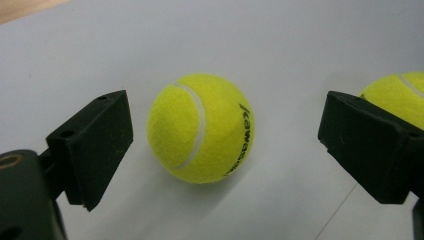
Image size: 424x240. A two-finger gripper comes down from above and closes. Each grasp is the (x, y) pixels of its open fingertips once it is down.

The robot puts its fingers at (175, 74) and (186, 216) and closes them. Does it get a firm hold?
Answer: Yes

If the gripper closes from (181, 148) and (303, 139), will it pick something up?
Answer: No

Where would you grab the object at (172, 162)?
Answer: [[132, 122], [265, 146]]

